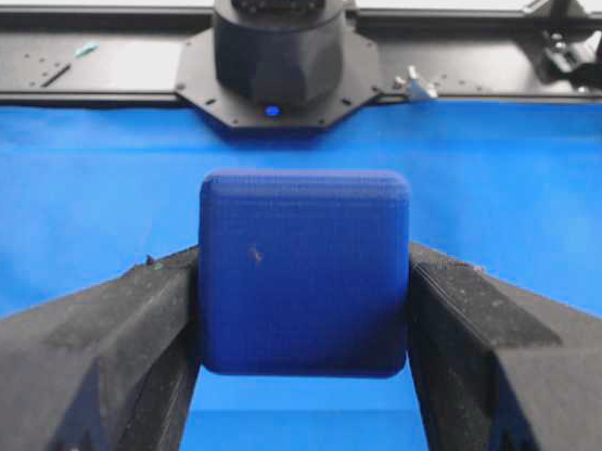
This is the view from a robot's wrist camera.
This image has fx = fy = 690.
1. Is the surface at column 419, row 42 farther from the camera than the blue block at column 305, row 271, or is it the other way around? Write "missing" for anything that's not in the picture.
The surface at column 419, row 42
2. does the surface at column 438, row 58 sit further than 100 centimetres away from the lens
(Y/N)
N
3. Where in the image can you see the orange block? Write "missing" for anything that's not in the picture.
missing
